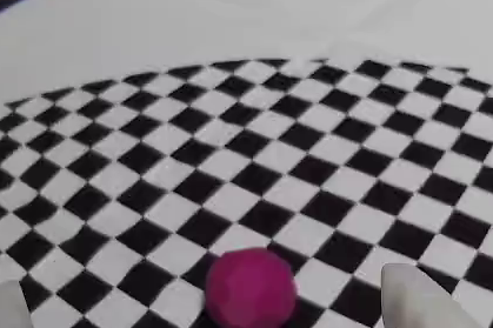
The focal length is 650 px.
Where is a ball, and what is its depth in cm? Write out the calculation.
Pixel: (251, 294)
Endpoints: (213, 261), (285, 322)
Apparent span = √((285 - 213)² + (322 - 261)²) = 94 px
True span ≈ 3.4 cm
Distance from the camera = focal length · true span / apparent span = 650 · 3.4 / 94 = 23.5 cm
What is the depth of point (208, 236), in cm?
28.3
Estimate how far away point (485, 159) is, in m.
0.326
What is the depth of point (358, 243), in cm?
27.9
